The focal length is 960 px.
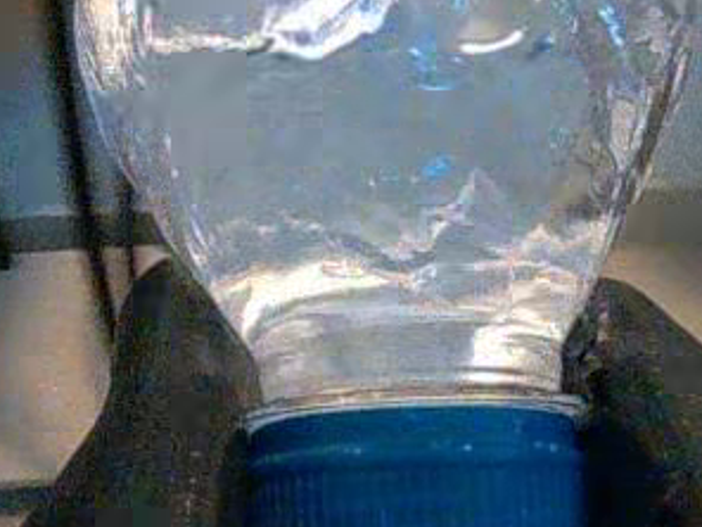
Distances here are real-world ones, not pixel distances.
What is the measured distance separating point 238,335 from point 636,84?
4.3 cm

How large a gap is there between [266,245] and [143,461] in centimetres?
2.5

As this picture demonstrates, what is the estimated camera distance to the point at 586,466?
79mm

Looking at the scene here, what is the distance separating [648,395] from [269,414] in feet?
0.096

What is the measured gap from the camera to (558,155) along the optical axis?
86mm

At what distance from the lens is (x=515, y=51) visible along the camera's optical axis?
8.5cm

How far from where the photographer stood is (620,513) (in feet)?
0.242

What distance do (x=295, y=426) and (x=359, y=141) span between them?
2.6cm

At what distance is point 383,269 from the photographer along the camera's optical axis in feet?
0.268

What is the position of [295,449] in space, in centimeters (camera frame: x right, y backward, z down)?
(-0.4, -7.2, 1.4)

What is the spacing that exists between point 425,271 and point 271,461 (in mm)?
21

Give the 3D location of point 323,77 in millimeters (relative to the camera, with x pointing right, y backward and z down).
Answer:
(-2, -85, -17)

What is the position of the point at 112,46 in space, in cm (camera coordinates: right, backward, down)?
(-2.3, -9.1, -2.1)

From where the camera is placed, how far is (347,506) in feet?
0.228

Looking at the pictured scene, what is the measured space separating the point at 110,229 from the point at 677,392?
803 mm

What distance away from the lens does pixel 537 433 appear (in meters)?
0.074

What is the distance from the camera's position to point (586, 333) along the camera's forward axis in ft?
0.279

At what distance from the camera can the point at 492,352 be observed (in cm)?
7.8
